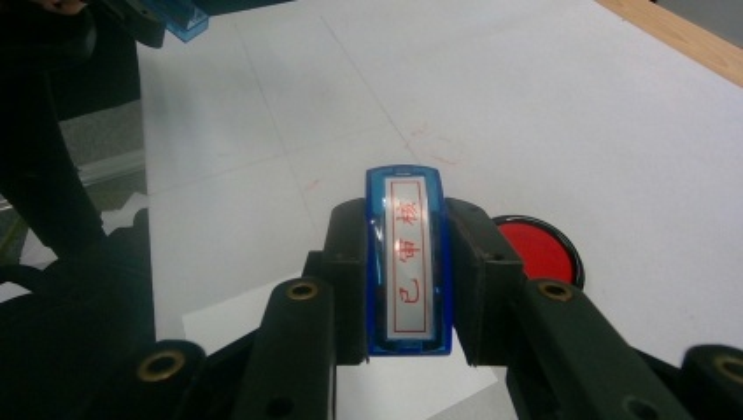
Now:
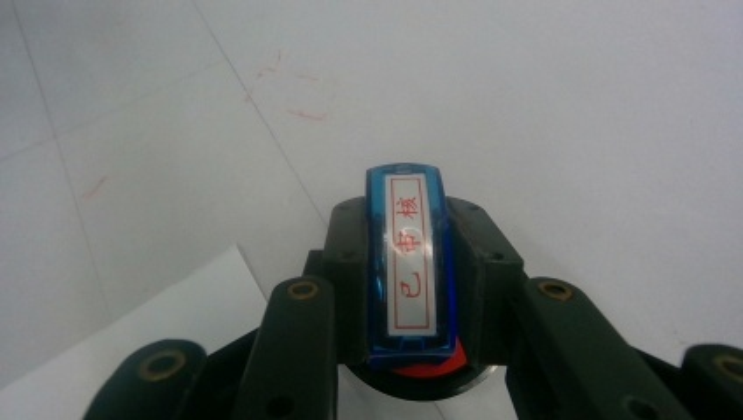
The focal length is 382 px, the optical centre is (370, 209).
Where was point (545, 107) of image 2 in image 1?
[600, 174]
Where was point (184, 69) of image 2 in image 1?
[365, 125]
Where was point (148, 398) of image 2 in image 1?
on the gripper
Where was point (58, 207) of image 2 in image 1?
[290, 192]
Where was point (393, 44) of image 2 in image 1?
[499, 126]
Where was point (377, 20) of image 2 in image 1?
[488, 111]
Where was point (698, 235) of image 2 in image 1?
[701, 258]
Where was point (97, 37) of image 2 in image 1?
[308, 100]
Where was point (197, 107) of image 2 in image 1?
[374, 147]
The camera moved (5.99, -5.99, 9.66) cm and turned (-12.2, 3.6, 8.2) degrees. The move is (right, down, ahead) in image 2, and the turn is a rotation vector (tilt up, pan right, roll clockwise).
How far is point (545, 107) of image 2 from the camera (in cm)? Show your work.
Same point in image 1: (600, 174)
Lens distortion: small
Without the rotation = (600, 174) rotated by (12.2, -3.6, -8.2) degrees = (566, 60)
Disparity in y = 60 - 107 = -47 px
Pixels from centre = 60 - 209 = -149 px
Depth = (focal length * move down - pixels from centre * move ahead) / disparity = (382 * (-5.99) - (-149) * 9.66) / (-47) = (-2288.18 - (-1439.34)) / (-47) = -848.84 / (-47) = 18.1 cm
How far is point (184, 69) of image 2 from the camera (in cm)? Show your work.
Same point in image 1: (365, 125)
Lens distortion: small
Without the rotation = (365, 125) rotated by (12.2, -3.6, -8.2) degrees = (321, 37)
Disparity in x = 321 - 184 = 137 px
Pixels from centre = 321 - 370 = -49 px
Depth = (focal length * move right - pixels from centre * move ahead) / disparity = (382 * 5.99 - (-49) * 9.66) / 137 = (2288.18 - (-473.34)) / 137 = 2761.52 / 137 = 20.2 cm
